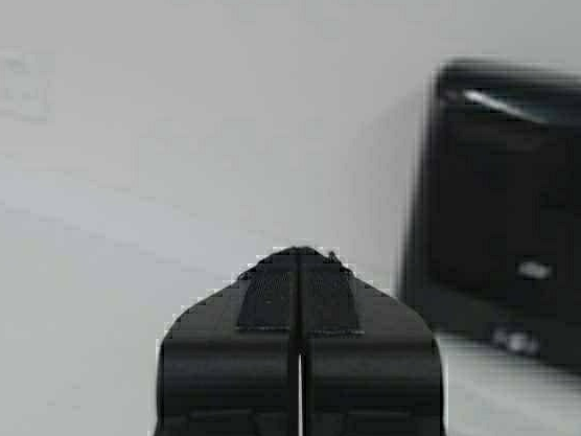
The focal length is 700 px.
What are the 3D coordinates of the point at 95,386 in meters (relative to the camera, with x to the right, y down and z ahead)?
(-0.228, 0.197, 0.812)

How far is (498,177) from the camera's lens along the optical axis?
2.245 ft

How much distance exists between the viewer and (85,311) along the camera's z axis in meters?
0.961

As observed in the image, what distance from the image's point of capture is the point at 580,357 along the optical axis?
69.9cm

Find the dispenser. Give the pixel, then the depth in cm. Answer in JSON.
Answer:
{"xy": [537, 211], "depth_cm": 67.6}

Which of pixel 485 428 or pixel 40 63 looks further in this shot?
pixel 40 63

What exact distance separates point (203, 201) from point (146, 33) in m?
0.254

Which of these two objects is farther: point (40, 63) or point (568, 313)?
point (40, 63)

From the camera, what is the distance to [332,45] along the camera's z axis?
88.4 cm

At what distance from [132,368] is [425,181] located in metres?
0.422

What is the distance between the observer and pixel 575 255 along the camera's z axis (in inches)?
26.48

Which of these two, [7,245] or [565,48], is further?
[7,245]

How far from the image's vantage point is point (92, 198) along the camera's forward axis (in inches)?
45.53

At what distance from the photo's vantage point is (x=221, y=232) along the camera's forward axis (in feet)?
3.468

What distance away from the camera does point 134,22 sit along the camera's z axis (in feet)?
3.325

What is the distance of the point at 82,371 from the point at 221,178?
345mm

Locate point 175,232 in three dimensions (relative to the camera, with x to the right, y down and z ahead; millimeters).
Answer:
(-182, 23, 1098)

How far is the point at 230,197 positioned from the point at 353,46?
294mm
